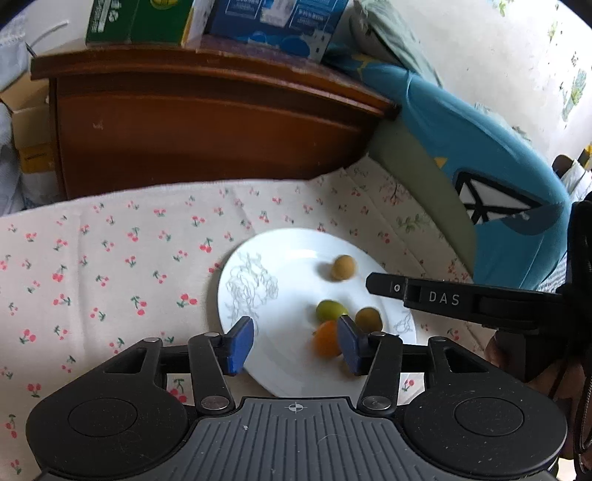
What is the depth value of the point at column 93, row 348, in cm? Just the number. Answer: 16
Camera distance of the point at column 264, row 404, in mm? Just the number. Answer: 61
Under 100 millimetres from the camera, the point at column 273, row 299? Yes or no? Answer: no
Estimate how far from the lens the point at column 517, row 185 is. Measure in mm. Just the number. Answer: 217
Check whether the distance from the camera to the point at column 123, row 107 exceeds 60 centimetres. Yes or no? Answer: no
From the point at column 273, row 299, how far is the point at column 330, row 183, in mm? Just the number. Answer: 225
